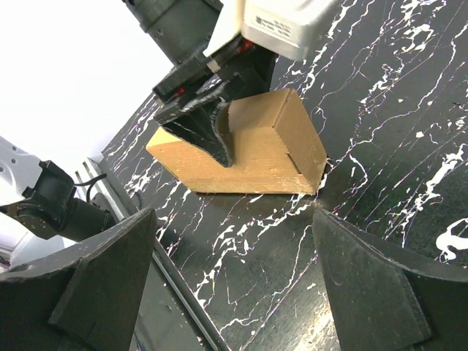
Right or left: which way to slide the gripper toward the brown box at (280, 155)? I'm going with right.
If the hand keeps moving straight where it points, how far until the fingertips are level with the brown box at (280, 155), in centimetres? About 9.5 centimetres.
